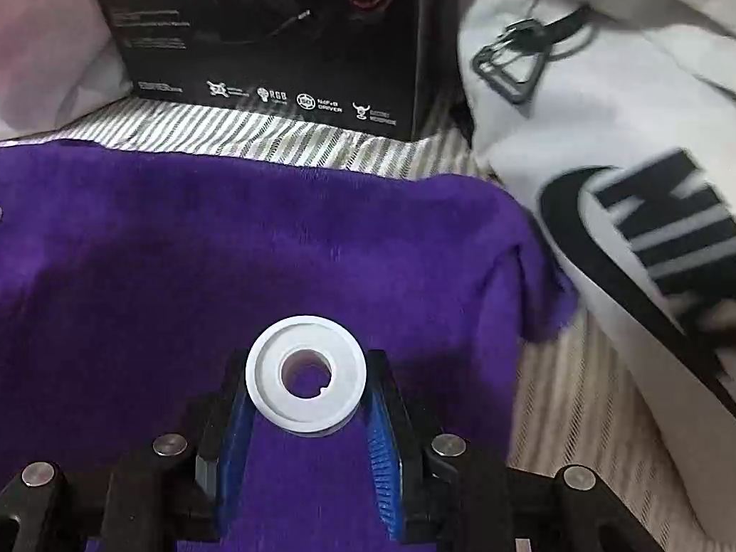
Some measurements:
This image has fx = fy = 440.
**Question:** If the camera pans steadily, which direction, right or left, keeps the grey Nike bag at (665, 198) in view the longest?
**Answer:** Right

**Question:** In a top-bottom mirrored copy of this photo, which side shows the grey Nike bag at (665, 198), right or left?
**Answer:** Right

